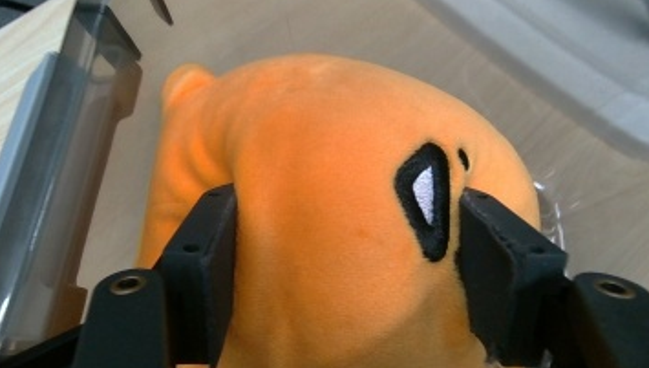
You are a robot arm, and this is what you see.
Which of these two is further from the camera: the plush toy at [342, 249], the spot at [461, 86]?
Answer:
the spot at [461, 86]
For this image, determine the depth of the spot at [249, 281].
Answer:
9.3 cm
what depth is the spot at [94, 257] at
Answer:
21.2 cm
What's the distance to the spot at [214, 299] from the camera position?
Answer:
7.2 cm
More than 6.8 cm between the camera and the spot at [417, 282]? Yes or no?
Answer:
yes
